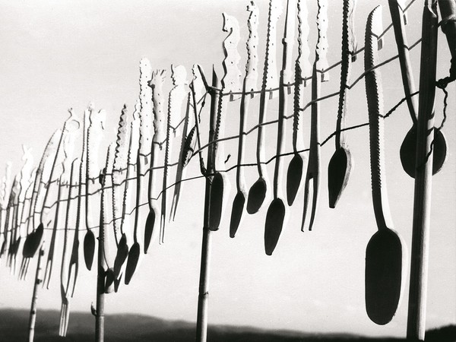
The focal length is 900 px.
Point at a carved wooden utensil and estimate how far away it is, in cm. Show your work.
Location: (384, 236)
Endpoints: (373, 11), (384, 323)
Size in the image = √((384 - 373)² + (323 - 11)²) = 312 px
Physical size ≈ 33.3 cm
Depth = focal length · physical size / size in the image = 900 · 33.3 / 312 = 96.1 cm
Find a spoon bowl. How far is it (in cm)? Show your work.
Location: (383, 275)
Endpoints: (380, 324), (386, 228)
Size in the image = √((386 - 380)² + (324 - 228)²) = 96 px
Physical size ≈ 10.1 cm
Depth = focal length · physical size / size in the image = 900 · 10.1 / 96 = 94.7 cm
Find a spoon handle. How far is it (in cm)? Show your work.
Location: (376, 118)
Endpoints: (372, 12), (381, 228)
Size in the image = √((381 - 372)² + (228 - 12)²) = 216 px
Physical size ≈ 24.4 cm
Depth = focal length · physical size / size in the image = 900 · 24.4 / 216 = 101.7 cm
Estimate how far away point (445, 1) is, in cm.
95.0
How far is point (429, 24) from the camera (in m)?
0.954
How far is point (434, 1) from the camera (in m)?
0.968
